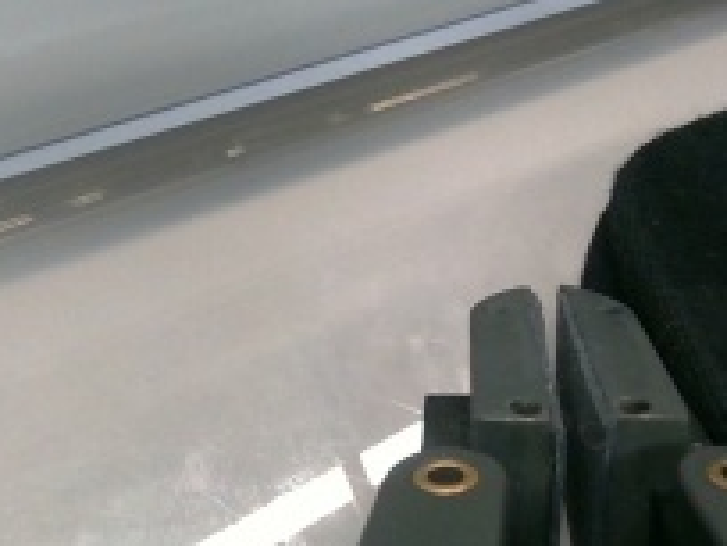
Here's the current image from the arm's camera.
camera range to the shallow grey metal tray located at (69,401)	12.5 centimeters.
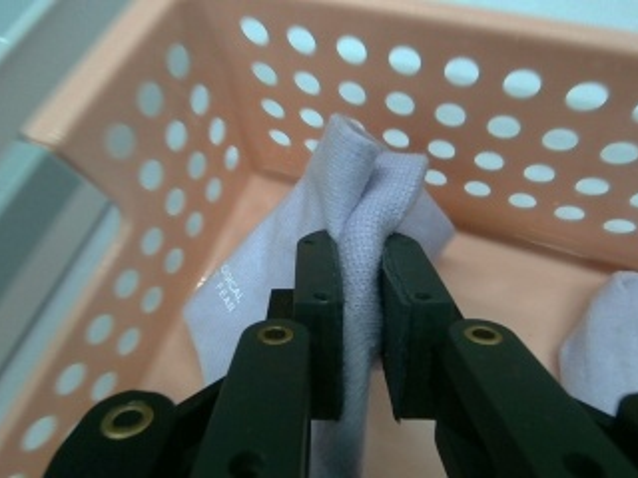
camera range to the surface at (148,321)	14.5 centimeters.
